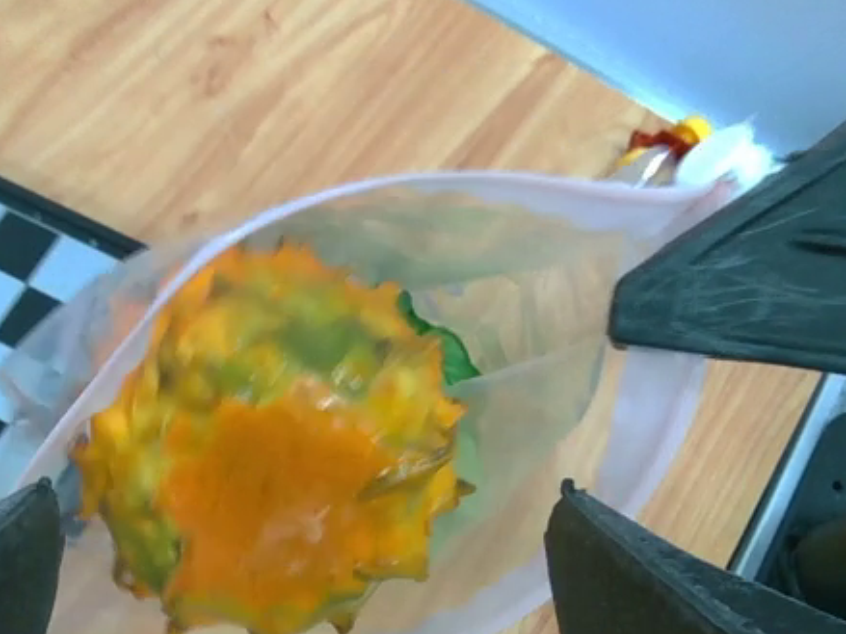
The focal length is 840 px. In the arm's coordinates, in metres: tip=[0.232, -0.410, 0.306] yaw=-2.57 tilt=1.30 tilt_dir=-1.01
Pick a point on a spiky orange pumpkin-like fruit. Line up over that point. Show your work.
Spiky orange pumpkin-like fruit: at (261, 455)
Spot straight below the gripper: (300, 539)
Gap right in the picture: about -0.009 m
Gap up in the picture: about 0.016 m
Picture right, in the arm's axes = (cos(yaw), sin(yaw)) = (cos(-2.57), sin(-2.57)) = (-0.841, -0.541)
Picture up, in the arm's axes = (-sin(yaw), cos(yaw)) = (0.541, -0.841)
Move = gap right * picture right + gap up * picture up = -0.009 * (-0.841, -0.541) + 0.016 * (0.541, -0.841) = (0.016, -0.009) m
Target = tip + move = (0.232, -0.410) + (0.016, -0.009) = (0.248, -0.419) m
Distance to move = sqrt(0.016^2 + (-0.009)^2) = 0.018 m
Already lined up (within 0.02 m)? 0.018 < 0.02, so yes
